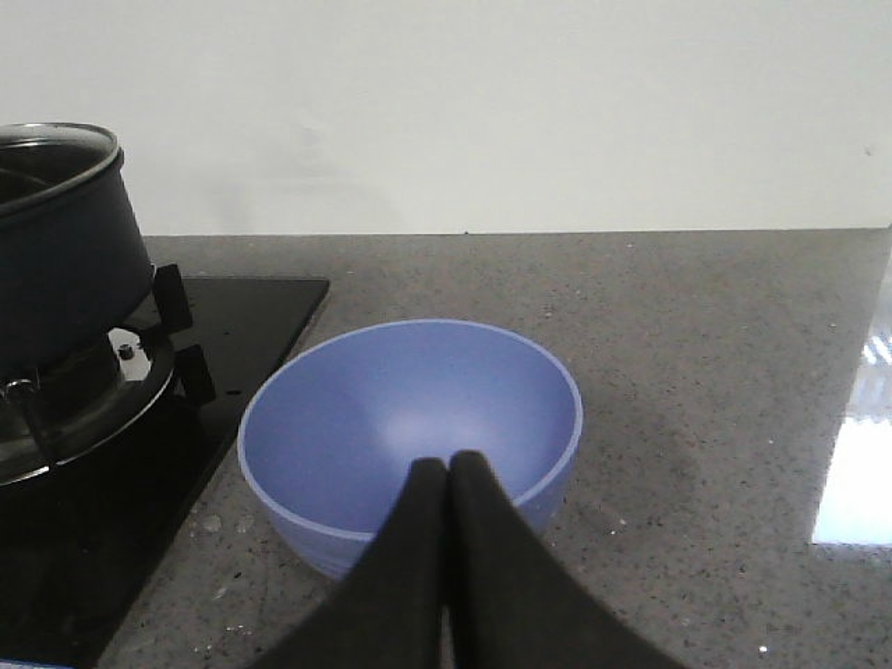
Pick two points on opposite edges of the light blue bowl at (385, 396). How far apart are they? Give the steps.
True size: about 14.1 cm
Edges: (244, 476), (580, 401)
Apparent size = sqrt((580 - 244)^2 + (476 - 401)^2) = 344 px
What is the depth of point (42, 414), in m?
0.393
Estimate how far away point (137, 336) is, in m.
0.474
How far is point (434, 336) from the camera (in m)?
0.363
